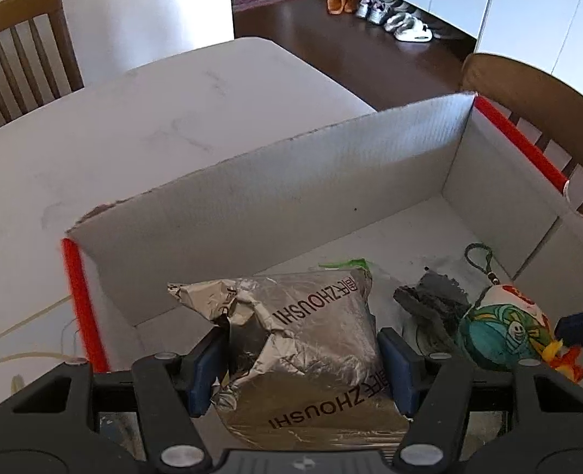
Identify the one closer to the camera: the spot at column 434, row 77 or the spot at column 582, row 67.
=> the spot at column 582, row 67
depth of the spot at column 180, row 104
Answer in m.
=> 0.419m
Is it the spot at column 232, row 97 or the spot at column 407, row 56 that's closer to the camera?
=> the spot at column 232, row 97
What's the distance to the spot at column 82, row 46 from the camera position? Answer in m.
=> 0.967m
